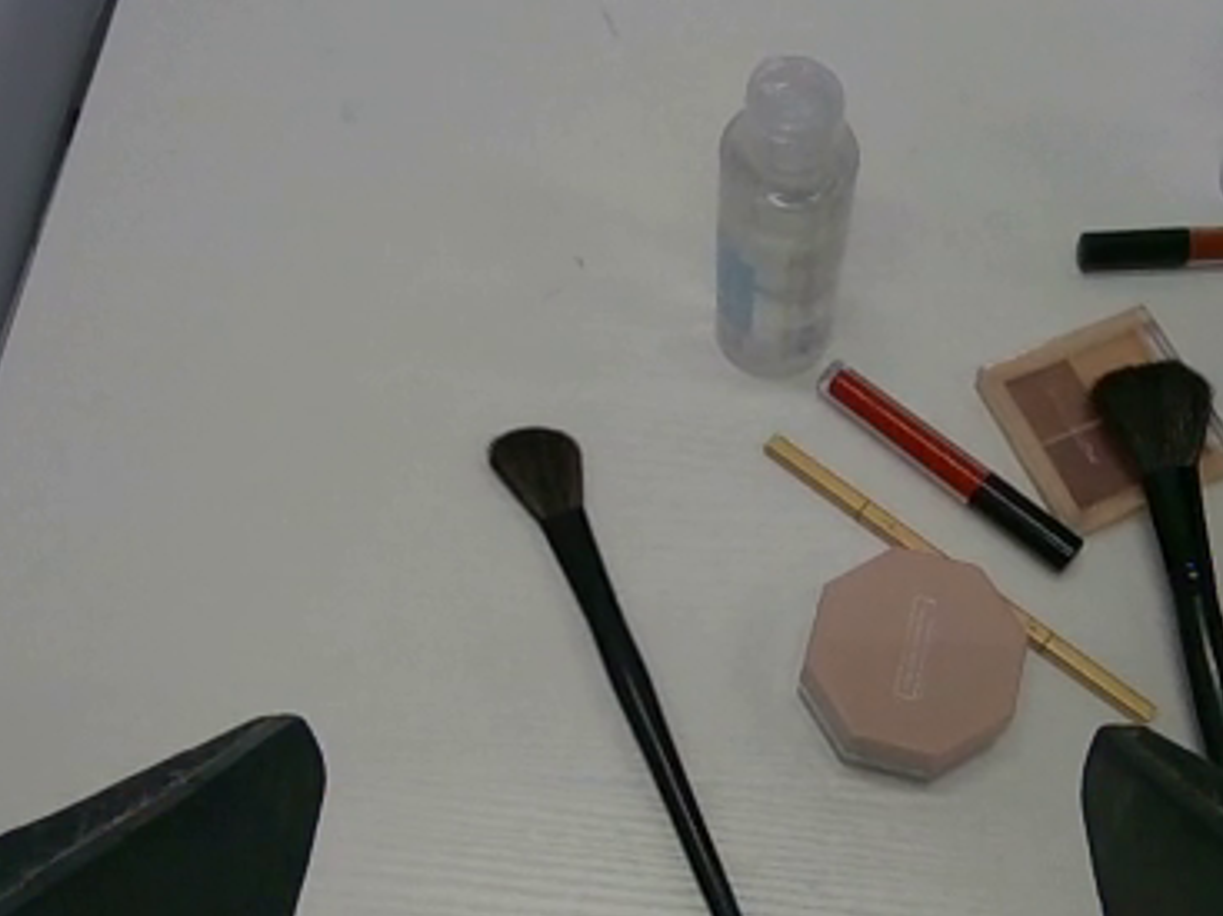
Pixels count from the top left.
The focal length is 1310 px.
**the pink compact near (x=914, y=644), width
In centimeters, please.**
6.2 centimeters

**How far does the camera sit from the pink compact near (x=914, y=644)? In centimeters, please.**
38.2 centimeters

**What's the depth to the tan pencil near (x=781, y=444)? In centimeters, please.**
43.2 centimeters

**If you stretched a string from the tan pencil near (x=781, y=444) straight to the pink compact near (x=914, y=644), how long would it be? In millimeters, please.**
90 millimeters

